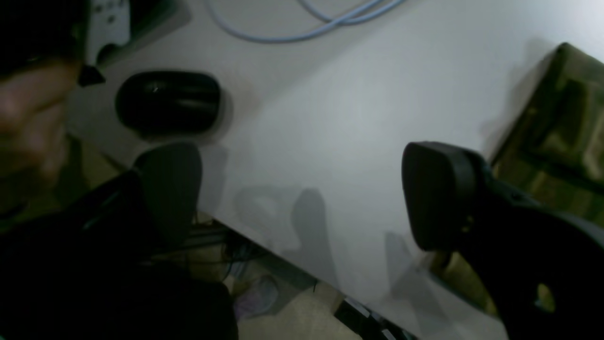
Between point x=515, y=102 and point x=387, y=146, how far is it? I need it in centimeters.
10.4

Between point x=222, y=72 and point x=73, y=103, how far is it? I need it in centimeters.
20.5

Between point x=377, y=211 and point x=269, y=35, how far is it? I need it in centimeters.
20.9

Work out which of point x=515, y=102 and point x=73, y=103 is closer to the camera.
point x=515, y=102

